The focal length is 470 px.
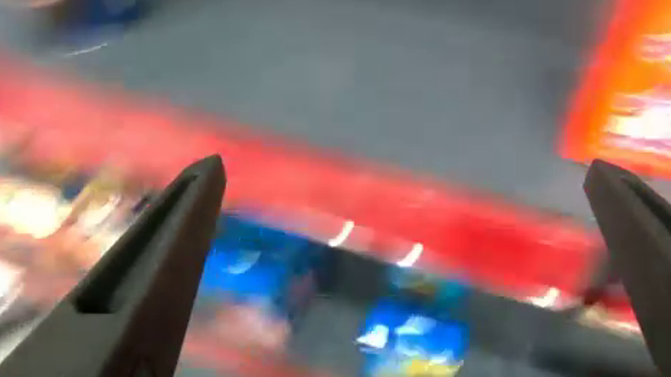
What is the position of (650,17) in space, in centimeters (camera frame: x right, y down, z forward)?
(11.6, -6.3, 16.2)

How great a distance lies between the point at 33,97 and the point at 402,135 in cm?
21.1

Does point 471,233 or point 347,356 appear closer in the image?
point 471,233

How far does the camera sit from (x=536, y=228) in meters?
0.201

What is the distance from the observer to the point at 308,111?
252 millimetres

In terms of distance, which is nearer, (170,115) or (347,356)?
(170,115)

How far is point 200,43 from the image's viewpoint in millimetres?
293

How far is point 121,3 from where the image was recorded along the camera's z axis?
293mm

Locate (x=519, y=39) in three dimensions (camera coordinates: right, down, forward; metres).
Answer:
(0.113, -0.092, 0.280)

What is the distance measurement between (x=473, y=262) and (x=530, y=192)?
44mm

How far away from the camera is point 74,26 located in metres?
0.284

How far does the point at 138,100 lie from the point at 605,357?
611 mm

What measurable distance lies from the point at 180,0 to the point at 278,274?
314mm

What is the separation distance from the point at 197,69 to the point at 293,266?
332mm

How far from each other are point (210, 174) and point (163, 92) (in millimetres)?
172

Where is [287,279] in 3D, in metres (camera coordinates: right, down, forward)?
(-0.055, 0.107, 0.557)

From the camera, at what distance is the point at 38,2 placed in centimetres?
27.1

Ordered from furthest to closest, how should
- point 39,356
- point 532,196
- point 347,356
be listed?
1. point 347,356
2. point 532,196
3. point 39,356

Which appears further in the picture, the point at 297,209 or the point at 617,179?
the point at 297,209

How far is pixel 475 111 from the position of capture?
24.5 centimetres

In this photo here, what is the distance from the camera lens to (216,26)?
0.303 m

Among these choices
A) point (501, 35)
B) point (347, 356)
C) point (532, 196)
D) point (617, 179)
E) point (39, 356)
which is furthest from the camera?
point (347, 356)

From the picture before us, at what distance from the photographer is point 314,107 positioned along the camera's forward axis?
0.253 meters
